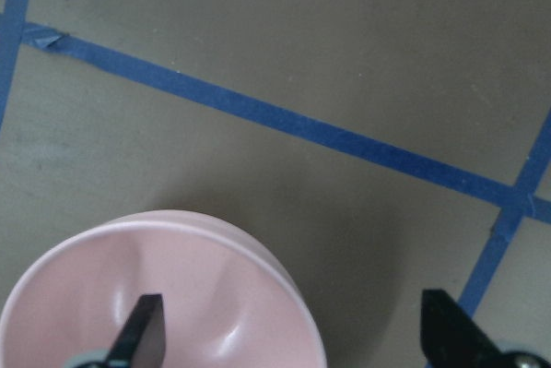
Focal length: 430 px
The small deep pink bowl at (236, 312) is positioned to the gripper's left.
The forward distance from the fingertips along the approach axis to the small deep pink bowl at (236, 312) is 37 millimetres.
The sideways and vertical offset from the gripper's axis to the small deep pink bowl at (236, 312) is 22 millimetres left and 23 millimetres down.
